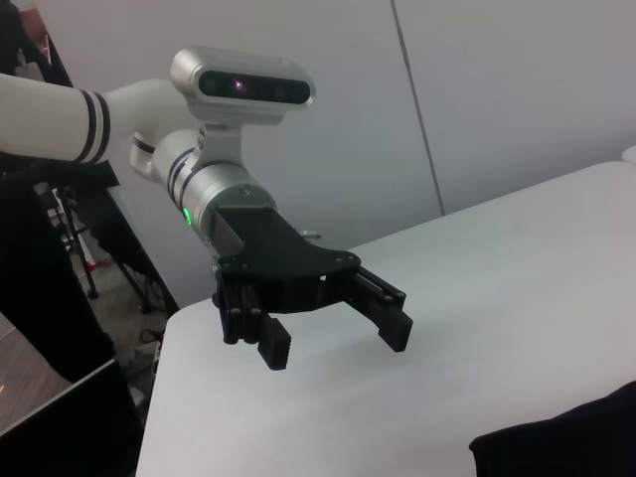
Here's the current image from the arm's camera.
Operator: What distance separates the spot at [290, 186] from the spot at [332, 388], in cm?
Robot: Roughly 36.8 cm.
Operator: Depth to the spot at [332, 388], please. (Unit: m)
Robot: The camera is 0.506 m from the spot at [332, 388].
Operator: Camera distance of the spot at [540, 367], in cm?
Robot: It's roughly 45.4 cm from the lens.
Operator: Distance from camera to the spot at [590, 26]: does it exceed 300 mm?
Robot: yes
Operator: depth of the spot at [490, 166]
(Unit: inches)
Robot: Approximately 32.3 in.
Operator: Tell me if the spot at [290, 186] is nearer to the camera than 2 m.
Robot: yes
